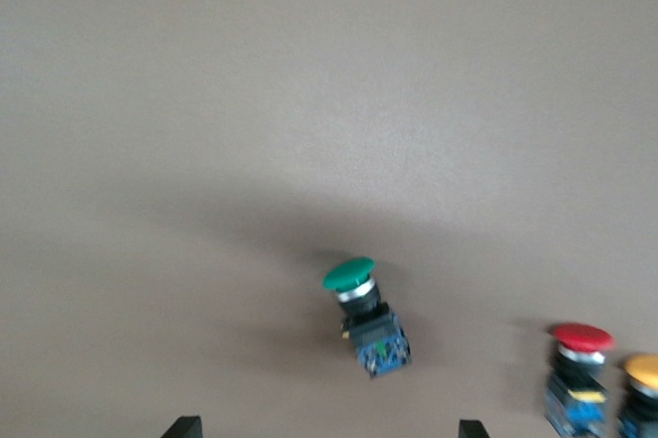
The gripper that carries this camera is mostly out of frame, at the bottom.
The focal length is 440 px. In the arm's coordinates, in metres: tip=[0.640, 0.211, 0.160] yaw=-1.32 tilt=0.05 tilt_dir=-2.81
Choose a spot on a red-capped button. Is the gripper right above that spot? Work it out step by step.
Red-capped button: pixel (580, 377)
Where the gripper would land: (344, 326)
Error right in the picture: about 0.166 m
Error up in the picture: about -0.041 m
Picture right, in the arm's axes = (cos(yaw), sin(yaw)) = (cos(-1.32), sin(-1.32)) = (0.248, -0.969)
Picture up, in the arm's axes = (-sin(yaw), cos(yaw)) = (0.969, 0.248)
Move = error right * picture right + error up * picture up = 0.166 * (0.248, -0.969) + (-0.041) * (0.969, 0.248) = (0.001, -0.171) m
Goal = tip + move = (0.640, 0.211) + (0.001, -0.171) = (0.641, 0.040) m
Length of the move = sqrt(0.001^2 + (-0.171)^2) = 0.171 m
Lined up (within 0.02 m)? 0.171 >= 0.02, so no
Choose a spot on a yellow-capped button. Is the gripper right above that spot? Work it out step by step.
Yellow-capped button: pixel (656, 405)
Where the gripper would land: (344, 326)
Error right in the picture: about 0.226 m
Error up in the picture: about -0.067 m
Picture right, in the arm's axes = (cos(yaw), sin(yaw)) = (cos(-1.32), sin(-1.32)) = (0.248, -0.969)
Picture up, in the arm's axes = (-sin(yaw), cos(yaw)) = (0.969, 0.248)
Move = error right * picture right + error up * picture up = 0.226 * (0.248, -0.969) + (-0.067) * (0.969, 0.248) = (-0.009, -0.236) m
Goal = tip + move = (0.640, 0.211) + (-0.009, -0.236) = (0.631, -0.025) m
Length of the move = sqrt((-0.009)^2 + (-0.236)^2) = 0.236 m
Lined up (within 0.02 m)? 0.236 >= 0.02, so no
